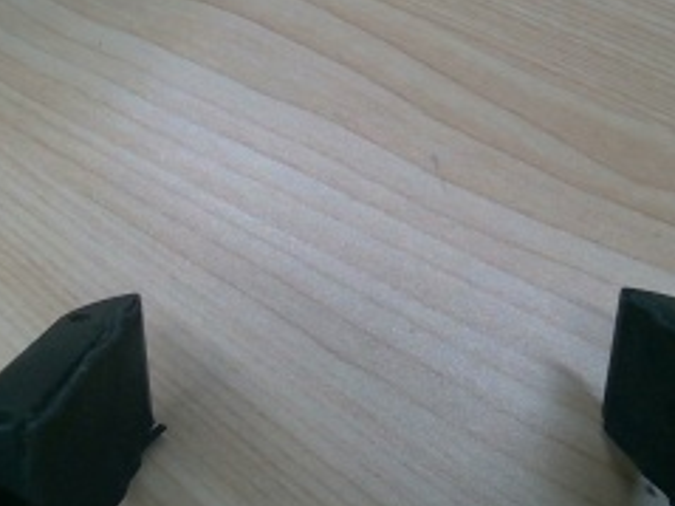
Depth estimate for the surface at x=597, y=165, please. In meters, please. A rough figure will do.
0.13m, roughly.
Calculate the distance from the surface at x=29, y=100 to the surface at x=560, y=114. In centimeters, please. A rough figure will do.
About 12cm, straight-line.
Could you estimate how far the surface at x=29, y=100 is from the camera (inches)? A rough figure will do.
About 6in from the camera.
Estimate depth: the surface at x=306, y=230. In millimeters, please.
123mm or so.
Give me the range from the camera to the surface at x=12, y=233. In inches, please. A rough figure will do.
I'd estimate 5in.
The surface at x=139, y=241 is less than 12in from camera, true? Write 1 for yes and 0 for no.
1
